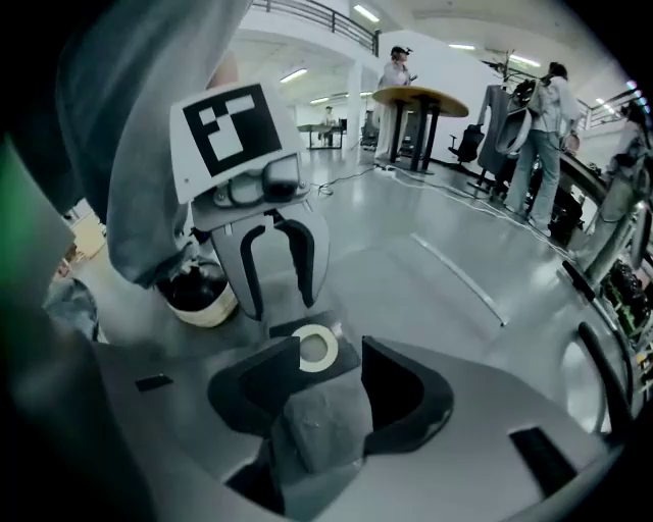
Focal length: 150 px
Say how far the point at (445, 140) is from the point at (447, 279). Measure in millimeters. Format: JSON Answer: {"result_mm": 3990}
How far does the point at (312, 132) sit from the point at (319, 222), in millimeters? Format: JSON Answer: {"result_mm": 3949}
The point at (445, 140) and the point at (337, 162): which one is nearer to the camera? Format: JSON Answer: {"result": "point at (337, 162)"}
Which has the larger distance to the camera, the point at (319, 222) or the point at (312, 132)? Format: JSON Answer: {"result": "point at (312, 132)"}
i need the depth for the point at (447, 279)
Measure in millimeters. Format: JSON Answer: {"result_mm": 263}
Calculate the distance from the point at (337, 162) to the point at (184, 264). Measure in millimeters. Format: JSON Answer: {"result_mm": 1468}
Report the depth value at the point at (184, 264). Measure in millimeters. Format: JSON Answer: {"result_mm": 191}
